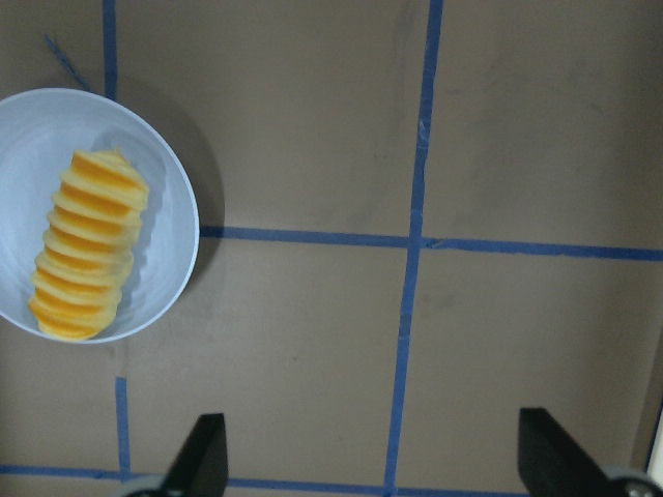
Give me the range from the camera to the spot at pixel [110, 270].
roughly 14.7 inches
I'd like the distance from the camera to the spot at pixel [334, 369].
roughly 16.7 inches
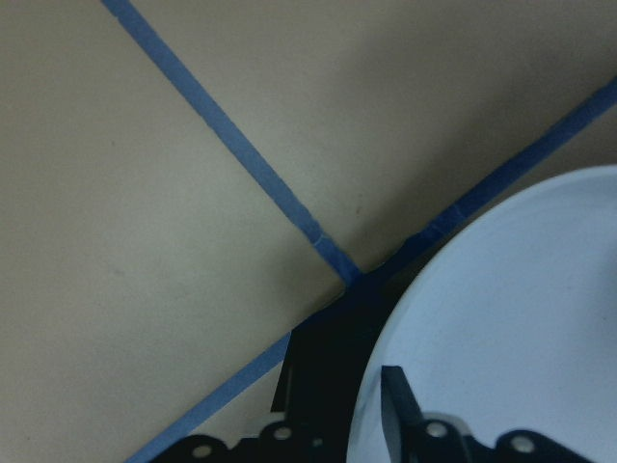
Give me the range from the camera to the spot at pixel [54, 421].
roughly 9.8 inches
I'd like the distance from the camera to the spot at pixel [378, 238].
roughly 8.5 inches
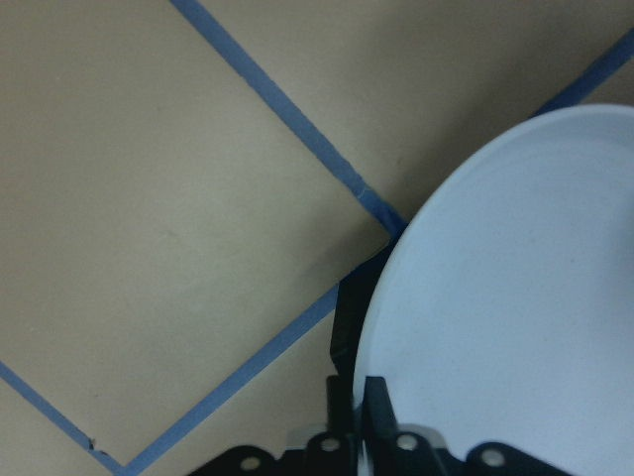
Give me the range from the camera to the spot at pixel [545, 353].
roughly 7.4 inches
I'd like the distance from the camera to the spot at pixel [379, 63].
roughly 8.4 inches
